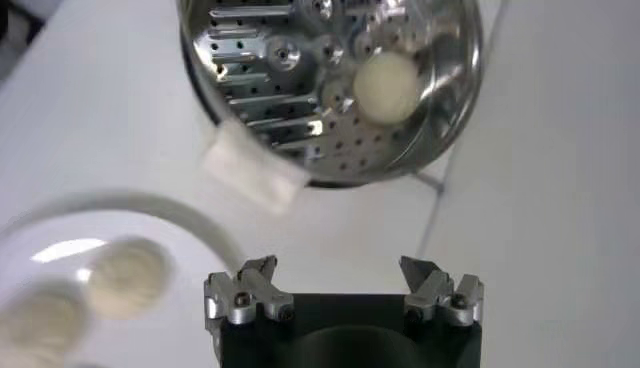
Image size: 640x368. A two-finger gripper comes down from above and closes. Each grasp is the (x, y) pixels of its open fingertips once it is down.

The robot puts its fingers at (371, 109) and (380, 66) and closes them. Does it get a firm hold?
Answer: No

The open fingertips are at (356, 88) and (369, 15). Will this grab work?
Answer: No

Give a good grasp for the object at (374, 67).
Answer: [[366, 53], [398, 127]]

